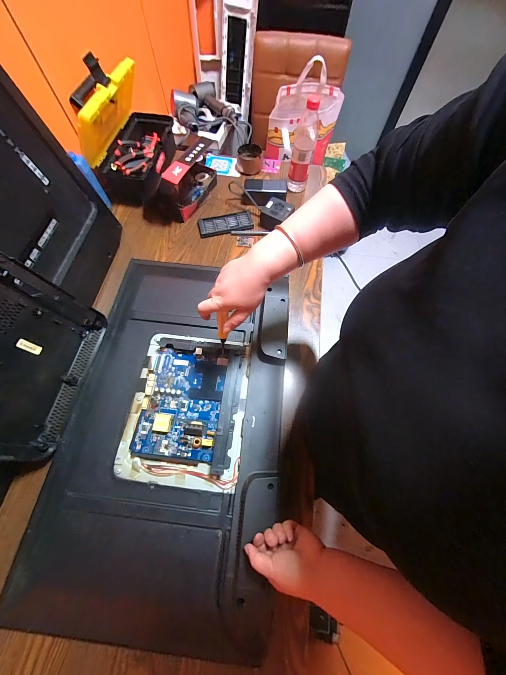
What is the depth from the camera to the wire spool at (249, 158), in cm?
79.8
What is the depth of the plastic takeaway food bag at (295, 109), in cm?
104.4
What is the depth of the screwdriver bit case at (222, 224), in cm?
71.3
